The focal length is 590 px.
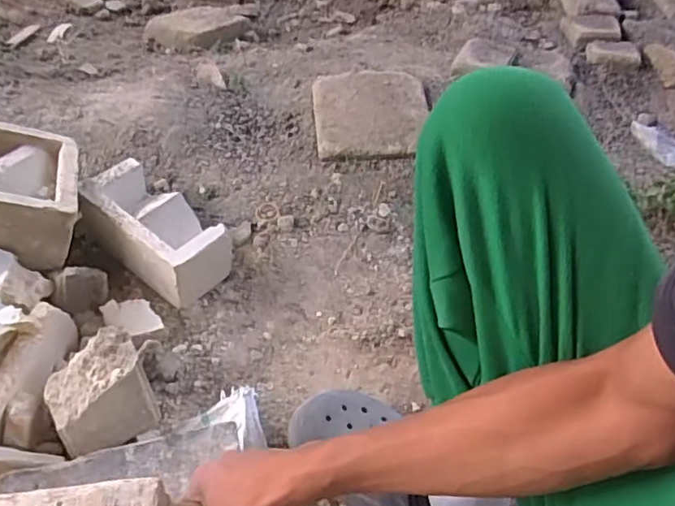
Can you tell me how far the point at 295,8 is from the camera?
1.69 metres

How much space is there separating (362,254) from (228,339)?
0.789ft

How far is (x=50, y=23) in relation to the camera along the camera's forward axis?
1547 mm

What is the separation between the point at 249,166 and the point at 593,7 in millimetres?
886

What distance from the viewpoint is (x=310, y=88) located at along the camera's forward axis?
1.10 meters

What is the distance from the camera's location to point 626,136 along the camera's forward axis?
109.6 centimetres

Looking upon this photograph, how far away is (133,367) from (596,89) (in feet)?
3.30

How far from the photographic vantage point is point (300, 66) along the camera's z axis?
119.1 cm

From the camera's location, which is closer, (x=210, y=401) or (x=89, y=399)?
(x=89, y=399)

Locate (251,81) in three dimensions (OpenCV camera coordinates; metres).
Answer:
(-0.170, -0.339, 1.173)

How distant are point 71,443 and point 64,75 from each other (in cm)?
86.9

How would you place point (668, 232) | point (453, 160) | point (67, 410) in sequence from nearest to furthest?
point (453, 160) → point (67, 410) → point (668, 232)

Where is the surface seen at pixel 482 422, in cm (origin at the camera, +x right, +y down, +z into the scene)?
(9.9, 11.5, 39.9)

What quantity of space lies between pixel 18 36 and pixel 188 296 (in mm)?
1038

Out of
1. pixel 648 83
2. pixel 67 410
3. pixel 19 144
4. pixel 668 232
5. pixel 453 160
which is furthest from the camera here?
pixel 648 83

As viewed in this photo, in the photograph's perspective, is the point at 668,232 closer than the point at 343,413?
No

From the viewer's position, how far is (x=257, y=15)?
64.01 inches

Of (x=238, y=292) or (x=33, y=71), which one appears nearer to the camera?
(x=238, y=292)

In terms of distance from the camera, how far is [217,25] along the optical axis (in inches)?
56.67

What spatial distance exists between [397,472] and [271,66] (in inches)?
38.08

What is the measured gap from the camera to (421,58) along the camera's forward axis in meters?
1.25

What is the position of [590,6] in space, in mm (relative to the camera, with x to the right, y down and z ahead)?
(566, -553, 1321)

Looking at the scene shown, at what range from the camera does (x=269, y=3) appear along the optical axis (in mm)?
1696
